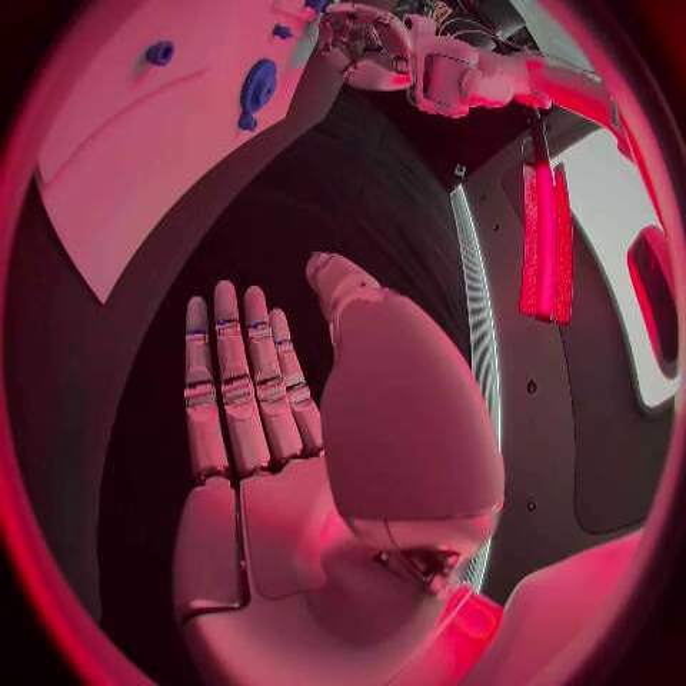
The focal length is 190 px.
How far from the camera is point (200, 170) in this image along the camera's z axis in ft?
0.531
